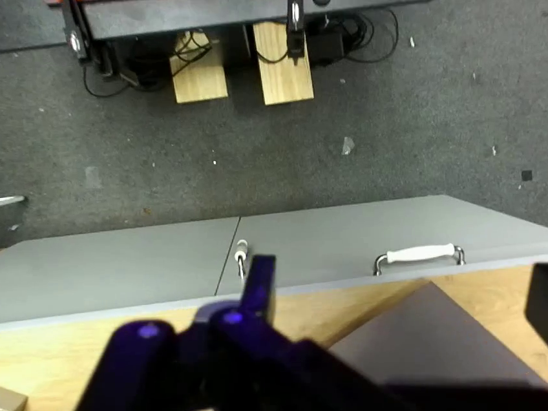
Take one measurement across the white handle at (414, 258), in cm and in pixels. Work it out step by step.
True span: about 13.2 cm
Edges: (373, 264), (464, 252)
Apparent span = sqrt((464 - 373)^2 + (264 - 252)^2) = 92 px
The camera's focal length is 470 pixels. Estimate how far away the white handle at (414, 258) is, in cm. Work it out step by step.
Depth = focal length * true span / apparent span = 470 * 13.2 / 92 = 67.4 cm
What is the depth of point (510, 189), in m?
1.625
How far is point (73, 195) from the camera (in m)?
1.580
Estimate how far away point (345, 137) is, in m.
1.584
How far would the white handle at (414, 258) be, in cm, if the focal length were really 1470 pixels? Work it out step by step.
Depth = focal length * true span / apparent span = 1470 * 13.2 / 92 = 210.9 cm
